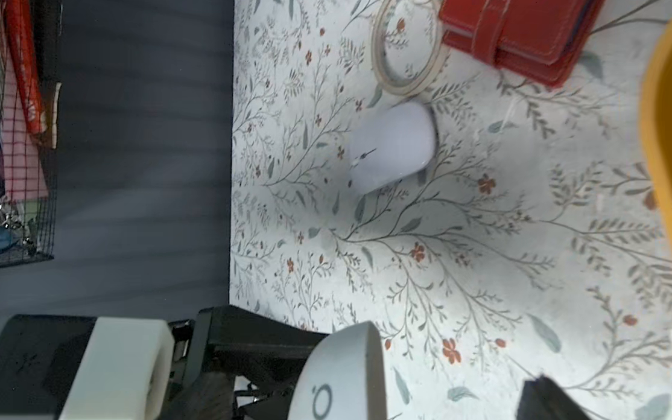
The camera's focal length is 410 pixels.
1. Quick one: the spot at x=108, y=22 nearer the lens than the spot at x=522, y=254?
No.
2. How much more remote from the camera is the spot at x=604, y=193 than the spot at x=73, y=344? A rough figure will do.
Just about 7 cm.
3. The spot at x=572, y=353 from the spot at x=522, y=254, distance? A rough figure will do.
It comes to 6 cm.
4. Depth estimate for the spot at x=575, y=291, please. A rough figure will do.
Looks like 23 cm.
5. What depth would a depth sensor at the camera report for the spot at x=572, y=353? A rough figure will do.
Roughly 23 cm.
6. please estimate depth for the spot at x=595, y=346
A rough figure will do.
22 cm, roughly.
